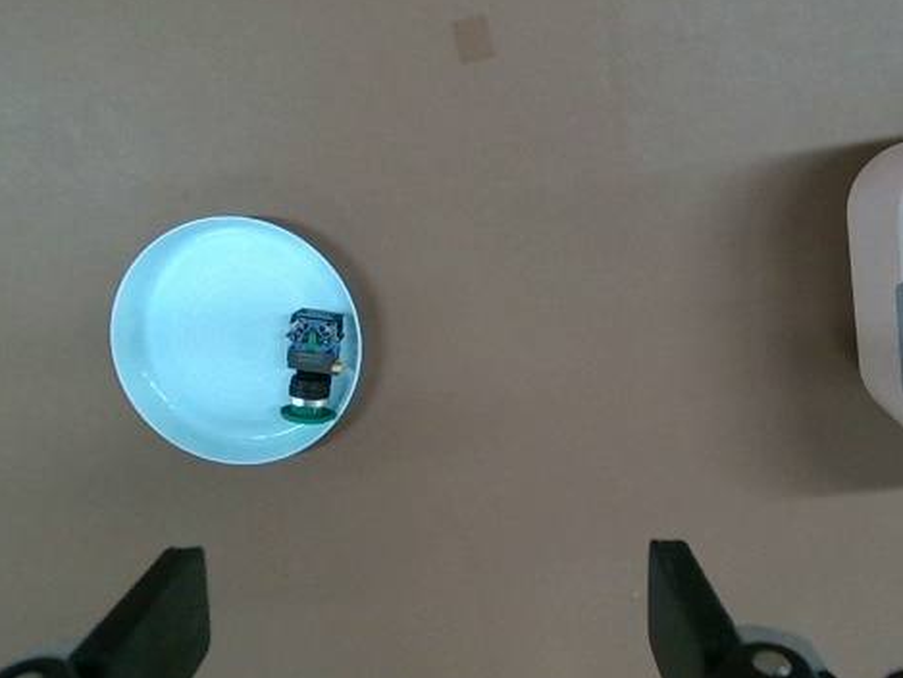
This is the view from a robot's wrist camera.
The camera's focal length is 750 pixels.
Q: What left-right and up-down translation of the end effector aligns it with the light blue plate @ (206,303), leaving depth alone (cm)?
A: left by 19.3; up by 0.6
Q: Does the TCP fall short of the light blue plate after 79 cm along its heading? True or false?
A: false
